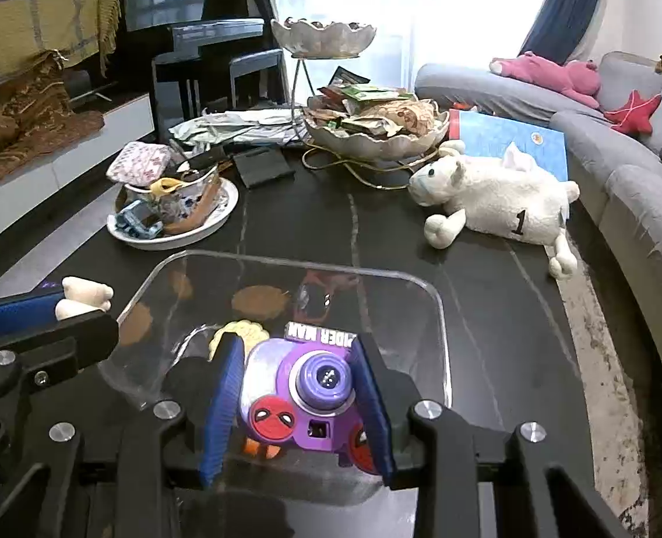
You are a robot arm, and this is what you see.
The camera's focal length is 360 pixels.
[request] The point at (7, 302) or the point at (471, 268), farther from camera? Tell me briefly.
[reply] The farther one is the point at (471, 268).
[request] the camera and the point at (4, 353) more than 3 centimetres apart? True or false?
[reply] true
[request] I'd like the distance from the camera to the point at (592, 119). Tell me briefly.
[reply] About 133.5 centimetres.
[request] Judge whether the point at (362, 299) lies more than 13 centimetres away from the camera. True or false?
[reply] true
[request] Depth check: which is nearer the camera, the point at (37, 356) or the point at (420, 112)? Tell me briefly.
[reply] I'd say the point at (37, 356).
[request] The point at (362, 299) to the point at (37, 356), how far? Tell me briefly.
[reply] Around 26.1 centimetres.
